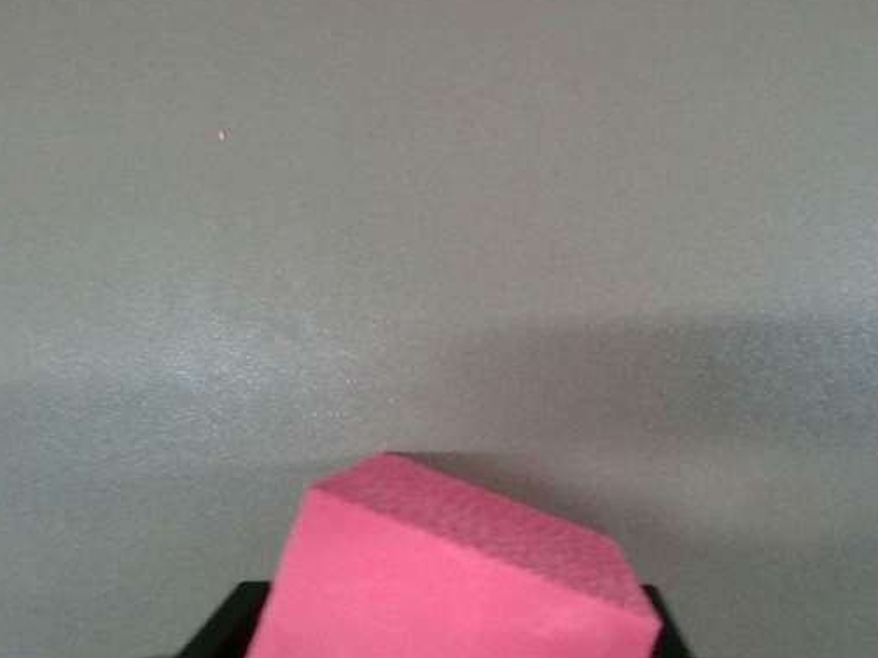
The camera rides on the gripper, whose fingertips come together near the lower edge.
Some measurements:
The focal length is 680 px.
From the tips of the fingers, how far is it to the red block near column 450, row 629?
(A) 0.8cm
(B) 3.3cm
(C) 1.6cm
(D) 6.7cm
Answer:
(D) 6.7cm
